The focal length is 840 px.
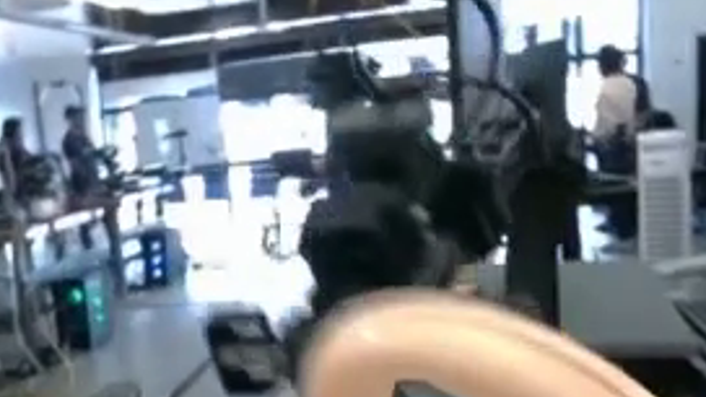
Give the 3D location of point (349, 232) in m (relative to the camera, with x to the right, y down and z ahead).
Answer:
(-0.004, 0.018, 0.441)

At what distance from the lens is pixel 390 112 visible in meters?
0.497

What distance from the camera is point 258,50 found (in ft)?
17.603

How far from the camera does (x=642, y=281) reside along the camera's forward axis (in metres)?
1.407

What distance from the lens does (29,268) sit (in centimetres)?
434.0

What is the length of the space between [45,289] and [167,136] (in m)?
1.276

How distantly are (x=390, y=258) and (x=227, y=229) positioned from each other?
4877 millimetres

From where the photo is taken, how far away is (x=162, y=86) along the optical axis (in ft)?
17.184

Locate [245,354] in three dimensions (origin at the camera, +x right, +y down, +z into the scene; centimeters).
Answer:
(-6.3, 9.0, 47.9)

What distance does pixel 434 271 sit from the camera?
49.9 centimetres

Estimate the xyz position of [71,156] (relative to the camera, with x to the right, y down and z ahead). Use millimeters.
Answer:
(-1765, -271, 5112)

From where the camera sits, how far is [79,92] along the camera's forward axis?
5.201 meters

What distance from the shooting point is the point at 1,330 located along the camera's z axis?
13.952 ft

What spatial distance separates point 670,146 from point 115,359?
2714 mm

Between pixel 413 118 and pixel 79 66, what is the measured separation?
5.096 metres

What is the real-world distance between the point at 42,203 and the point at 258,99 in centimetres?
146.8

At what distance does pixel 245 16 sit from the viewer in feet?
17.768
